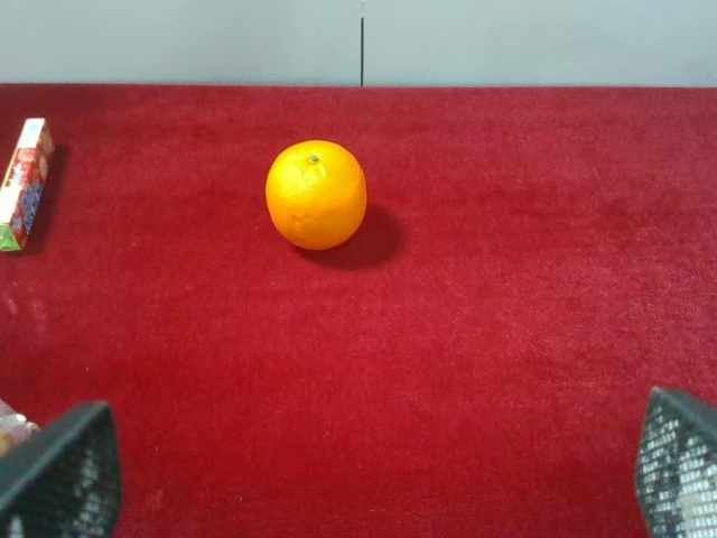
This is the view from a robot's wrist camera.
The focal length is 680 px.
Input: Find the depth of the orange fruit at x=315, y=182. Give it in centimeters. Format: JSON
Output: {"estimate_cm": 46.6}
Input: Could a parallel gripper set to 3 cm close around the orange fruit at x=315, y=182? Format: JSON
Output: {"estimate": false}
